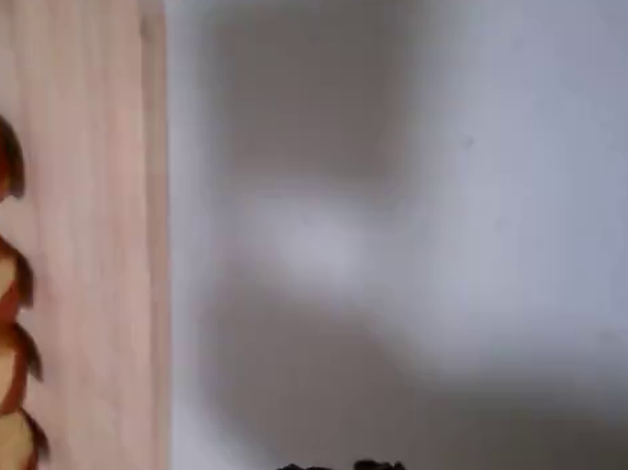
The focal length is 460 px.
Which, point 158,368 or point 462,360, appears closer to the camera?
point 462,360

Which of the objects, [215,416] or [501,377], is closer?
[501,377]

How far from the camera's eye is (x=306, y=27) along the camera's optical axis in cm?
8.1

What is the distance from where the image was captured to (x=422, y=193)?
0.079m

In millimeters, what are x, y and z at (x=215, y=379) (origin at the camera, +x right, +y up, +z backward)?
(-25, -37, -113)

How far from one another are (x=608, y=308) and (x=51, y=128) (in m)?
0.123

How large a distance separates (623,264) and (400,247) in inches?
1.18

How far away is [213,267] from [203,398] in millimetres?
40

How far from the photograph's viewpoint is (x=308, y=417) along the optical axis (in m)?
0.102

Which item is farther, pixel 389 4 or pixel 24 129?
pixel 24 129

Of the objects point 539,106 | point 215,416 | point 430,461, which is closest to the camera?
point 539,106

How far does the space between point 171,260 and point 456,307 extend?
6.5cm

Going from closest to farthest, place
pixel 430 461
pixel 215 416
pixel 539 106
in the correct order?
pixel 539 106, pixel 430 461, pixel 215 416

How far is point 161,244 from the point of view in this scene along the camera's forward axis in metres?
0.109

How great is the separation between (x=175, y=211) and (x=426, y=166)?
56mm

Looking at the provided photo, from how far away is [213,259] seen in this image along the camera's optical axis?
10.3 cm

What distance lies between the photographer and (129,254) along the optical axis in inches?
4.46

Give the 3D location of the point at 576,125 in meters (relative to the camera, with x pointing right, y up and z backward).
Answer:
(0.034, 0.014, -0.069)

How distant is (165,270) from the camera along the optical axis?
0.363 feet

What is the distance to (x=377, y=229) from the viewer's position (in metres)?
0.084

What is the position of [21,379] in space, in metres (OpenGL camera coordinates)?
(-0.098, -0.048, -0.138)

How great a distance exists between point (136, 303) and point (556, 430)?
0.314 ft

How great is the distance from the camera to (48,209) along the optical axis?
12.4cm
